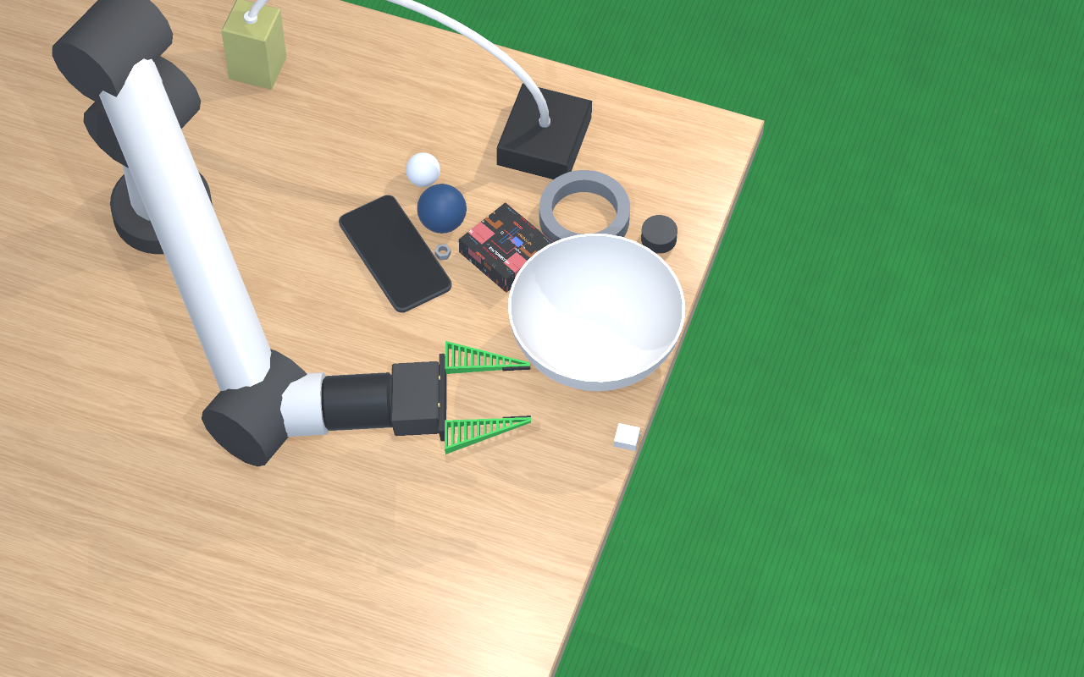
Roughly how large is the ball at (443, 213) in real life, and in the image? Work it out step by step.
Real size: about 5.6 cm
Edges: (430, 186), (452, 230)
Apparent size = sqrt((452 - 430)^2 + (230 - 186)^2) = 49 px
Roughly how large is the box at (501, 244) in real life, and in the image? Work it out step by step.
Real size: about 8.0 cm
Edges: (479, 269), (525, 219)
Apparent size = sqrt((525 - 479)^2 + (269 - 219)^2) = 68 px
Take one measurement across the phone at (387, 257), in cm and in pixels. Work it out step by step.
Real size: about 7.2 cm
Edges: (369, 270), (420, 236)
Apparent size = sqrt((420 - 369)^2 + (270 - 236)^2) = 61 px
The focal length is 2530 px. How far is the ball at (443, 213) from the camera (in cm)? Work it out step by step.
Depth = focal length * real size / apparent size = 2530 * 5.6 / 49 = 289.1 cm
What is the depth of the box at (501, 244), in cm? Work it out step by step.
Depth = focal length * real size / apparent size = 2530 * 8.0 / 68 = 297.6 cm
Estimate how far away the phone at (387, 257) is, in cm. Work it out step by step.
Depth = focal length * real size / apparent size = 2530 * 7.2 / 61 = 298.6 cm
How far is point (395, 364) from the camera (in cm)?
271.6
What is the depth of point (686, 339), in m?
3.896
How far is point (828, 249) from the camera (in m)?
3.989
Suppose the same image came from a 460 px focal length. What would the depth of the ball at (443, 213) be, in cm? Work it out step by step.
Depth = focal length * real size / apparent size = 460 * 5.6 / 49 = 52.6 cm
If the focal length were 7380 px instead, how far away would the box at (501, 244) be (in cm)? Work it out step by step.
Depth = focal length * real size / apparent size = 7380 * 8.0 / 68 = 868.2 cm
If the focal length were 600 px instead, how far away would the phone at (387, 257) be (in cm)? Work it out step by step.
Depth = focal length * real size / apparent size = 600 * 7.2 / 61 = 70.8 cm
